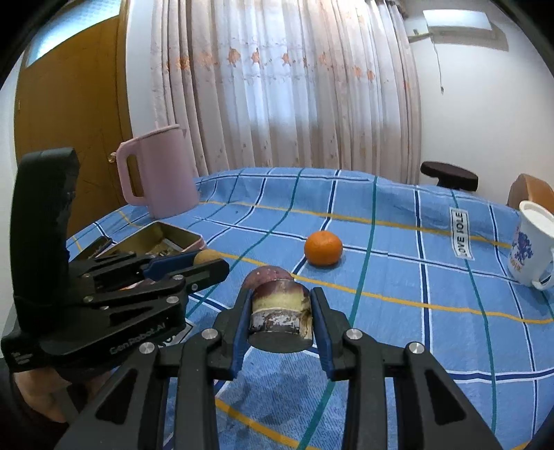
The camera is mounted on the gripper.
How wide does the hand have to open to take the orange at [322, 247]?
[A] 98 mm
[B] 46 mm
B
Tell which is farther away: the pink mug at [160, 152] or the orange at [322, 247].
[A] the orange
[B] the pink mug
B
